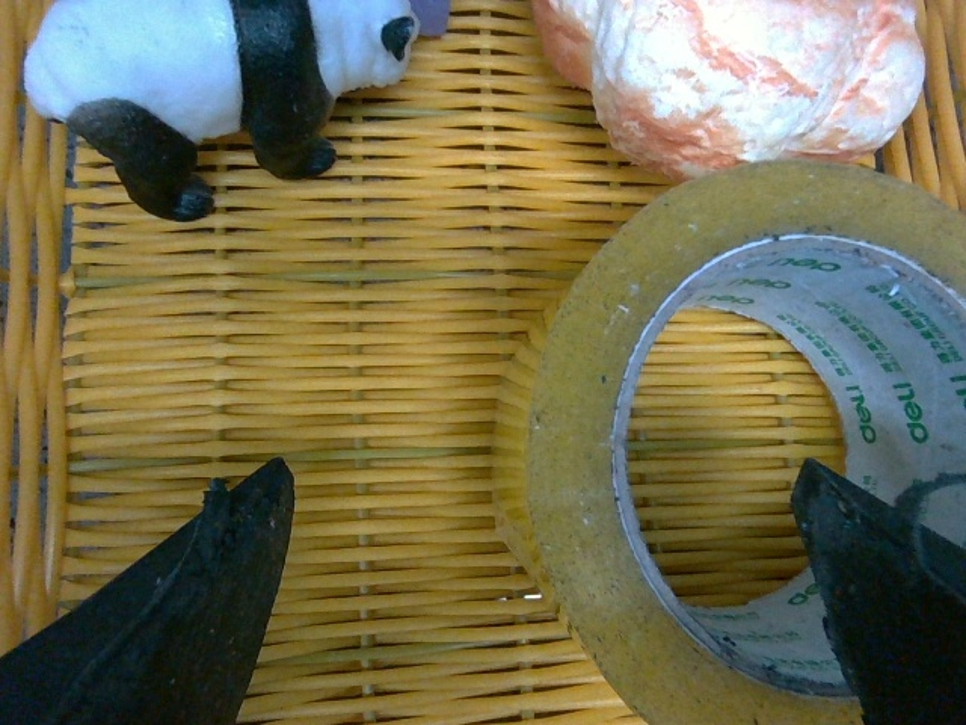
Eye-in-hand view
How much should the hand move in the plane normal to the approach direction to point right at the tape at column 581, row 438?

Right 0.6 centimeters; up 0.7 centimeters.

